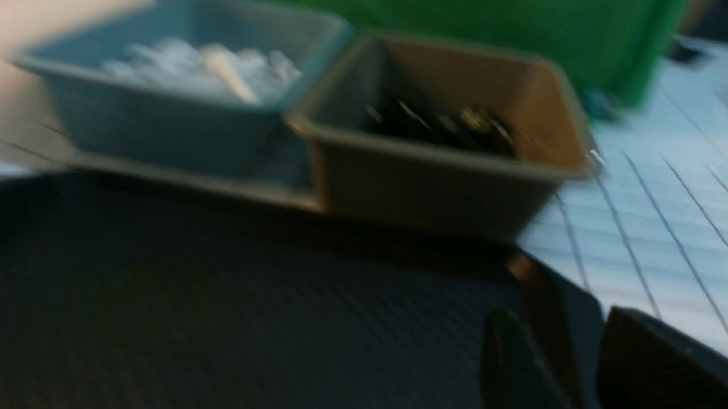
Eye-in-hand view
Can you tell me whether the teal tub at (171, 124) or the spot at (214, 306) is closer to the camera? the spot at (214, 306)
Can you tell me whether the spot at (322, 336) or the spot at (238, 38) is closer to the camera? the spot at (322, 336)
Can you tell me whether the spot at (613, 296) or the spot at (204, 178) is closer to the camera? the spot at (613, 296)
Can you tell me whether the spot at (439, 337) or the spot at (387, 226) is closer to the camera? the spot at (439, 337)
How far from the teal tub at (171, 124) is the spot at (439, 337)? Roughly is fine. 265 millimetres
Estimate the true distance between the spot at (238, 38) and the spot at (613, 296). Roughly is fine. 512 millimetres
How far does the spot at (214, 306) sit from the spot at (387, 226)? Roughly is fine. 148 millimetres
